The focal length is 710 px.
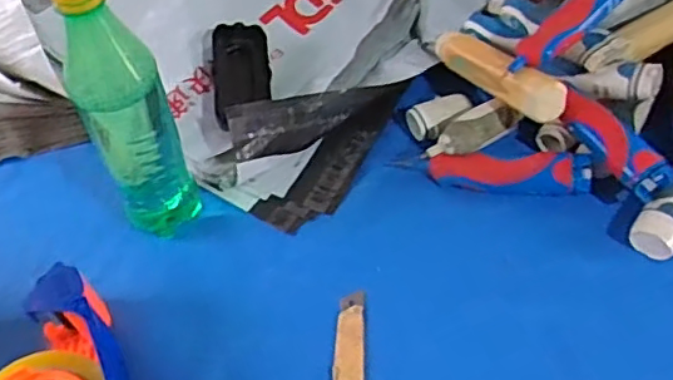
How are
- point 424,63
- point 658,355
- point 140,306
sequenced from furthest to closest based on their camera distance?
point 424,63, point 140,306, point 658,355

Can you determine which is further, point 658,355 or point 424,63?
point 424,63

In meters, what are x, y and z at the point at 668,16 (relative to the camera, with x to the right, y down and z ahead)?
(0.287, -0.150, 0.624)

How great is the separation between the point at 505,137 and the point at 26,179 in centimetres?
42.6

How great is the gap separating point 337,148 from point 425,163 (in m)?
0.079

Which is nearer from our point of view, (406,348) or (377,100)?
(406,348)

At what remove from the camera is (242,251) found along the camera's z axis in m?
0.574

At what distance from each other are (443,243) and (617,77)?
19.5 cm

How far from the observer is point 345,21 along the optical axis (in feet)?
2.312

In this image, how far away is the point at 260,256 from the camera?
0.570 m

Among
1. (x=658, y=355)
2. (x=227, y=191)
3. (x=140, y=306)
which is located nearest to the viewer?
(x=658, y=355)

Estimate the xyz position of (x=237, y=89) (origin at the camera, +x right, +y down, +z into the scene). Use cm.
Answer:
(-9.3, -9.4, 67.0)

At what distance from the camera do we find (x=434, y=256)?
0.559 metres

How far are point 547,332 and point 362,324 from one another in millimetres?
133

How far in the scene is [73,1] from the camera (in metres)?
0.429

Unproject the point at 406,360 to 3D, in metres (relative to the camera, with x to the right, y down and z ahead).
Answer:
(0.051, 0.123, 0.514)

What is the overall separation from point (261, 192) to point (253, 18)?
0.196 metres

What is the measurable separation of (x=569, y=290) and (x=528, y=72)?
0.173m

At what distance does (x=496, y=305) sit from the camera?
53.3 centimetres

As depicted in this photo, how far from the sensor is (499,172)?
1.928ft

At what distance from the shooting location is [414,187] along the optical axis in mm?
597

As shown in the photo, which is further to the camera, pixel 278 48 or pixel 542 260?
pixel 278 48

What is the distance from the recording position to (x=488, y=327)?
1.723 ft
